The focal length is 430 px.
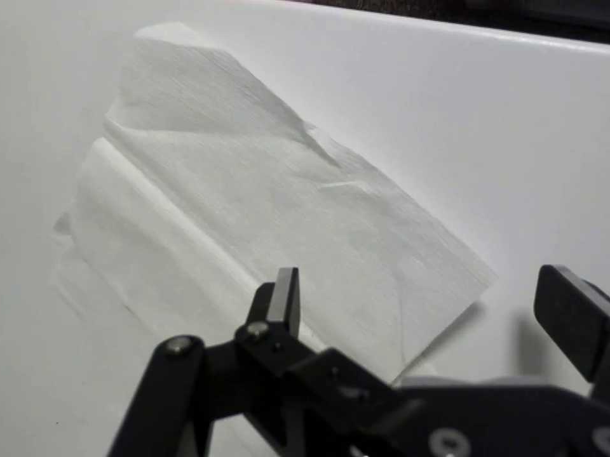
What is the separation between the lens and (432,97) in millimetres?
180

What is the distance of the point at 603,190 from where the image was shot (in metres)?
0.158

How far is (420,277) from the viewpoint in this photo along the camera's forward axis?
0.622 ft

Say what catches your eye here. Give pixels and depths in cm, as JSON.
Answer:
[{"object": "white napkins", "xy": [285, 197], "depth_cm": 21.4}]

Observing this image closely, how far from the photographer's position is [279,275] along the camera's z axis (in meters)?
0.155

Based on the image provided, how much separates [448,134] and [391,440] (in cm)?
14.0

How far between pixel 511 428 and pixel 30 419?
35.7 cm

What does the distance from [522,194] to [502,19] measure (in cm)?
94.7

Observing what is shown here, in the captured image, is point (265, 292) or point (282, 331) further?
point (265, 292)

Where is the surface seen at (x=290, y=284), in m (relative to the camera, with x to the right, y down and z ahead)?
(-0.005, 0.019, 0.146)

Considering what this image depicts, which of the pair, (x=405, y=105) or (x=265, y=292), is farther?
(x=405, y=105)

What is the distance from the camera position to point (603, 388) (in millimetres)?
84

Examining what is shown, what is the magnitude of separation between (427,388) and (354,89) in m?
0.143

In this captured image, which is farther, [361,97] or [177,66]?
[177,66]

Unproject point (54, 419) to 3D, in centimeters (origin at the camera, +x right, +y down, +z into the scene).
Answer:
(-17.3, 13.3, 31.3)

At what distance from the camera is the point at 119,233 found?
262 mm

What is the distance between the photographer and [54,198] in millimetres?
282

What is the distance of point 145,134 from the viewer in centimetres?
24.5
